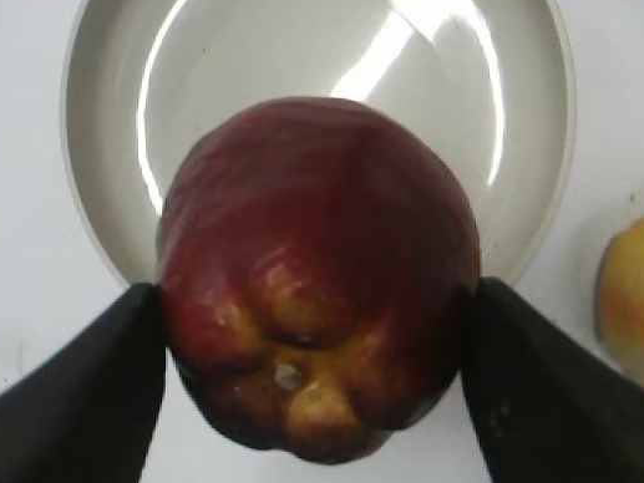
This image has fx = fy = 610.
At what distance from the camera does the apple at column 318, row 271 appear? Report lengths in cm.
9.8 centimeters
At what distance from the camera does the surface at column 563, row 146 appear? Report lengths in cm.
21.4 centimeters
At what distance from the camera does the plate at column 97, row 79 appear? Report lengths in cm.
26.3 centimeters
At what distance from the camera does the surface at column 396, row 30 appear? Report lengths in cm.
23.2 centimeters
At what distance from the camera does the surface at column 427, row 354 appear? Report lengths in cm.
10.7 centimeters
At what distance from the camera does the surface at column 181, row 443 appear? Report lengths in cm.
28.7 centimeters
